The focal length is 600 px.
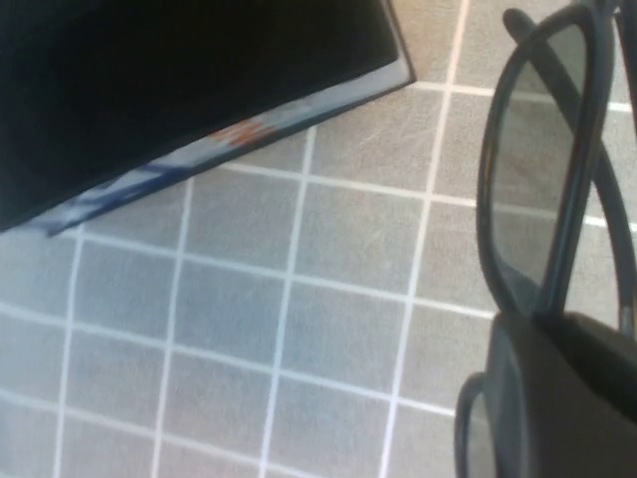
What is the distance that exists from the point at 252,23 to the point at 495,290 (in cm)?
12.6

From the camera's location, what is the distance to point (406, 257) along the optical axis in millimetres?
230

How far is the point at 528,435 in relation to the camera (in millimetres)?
70

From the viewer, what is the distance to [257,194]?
245 mm

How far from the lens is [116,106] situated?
22.2 centimetres

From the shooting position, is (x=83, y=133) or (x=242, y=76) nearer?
(x=242, y=76)

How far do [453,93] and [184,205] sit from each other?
0.117 m

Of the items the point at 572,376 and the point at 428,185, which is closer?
the point at 572,376

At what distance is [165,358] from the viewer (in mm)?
262

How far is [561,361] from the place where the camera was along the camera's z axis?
93 mm

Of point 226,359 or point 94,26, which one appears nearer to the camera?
point 94,26

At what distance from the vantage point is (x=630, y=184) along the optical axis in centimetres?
20.8

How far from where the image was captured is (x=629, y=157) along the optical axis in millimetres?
208

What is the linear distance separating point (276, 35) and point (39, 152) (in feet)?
0.342

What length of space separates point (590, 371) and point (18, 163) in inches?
8.72

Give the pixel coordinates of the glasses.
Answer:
[542, 189]

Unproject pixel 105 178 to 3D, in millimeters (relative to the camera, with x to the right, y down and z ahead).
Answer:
(-79, -27, 227)

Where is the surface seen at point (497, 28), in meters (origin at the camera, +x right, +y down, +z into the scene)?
(0.064, -0.080, 0.217)
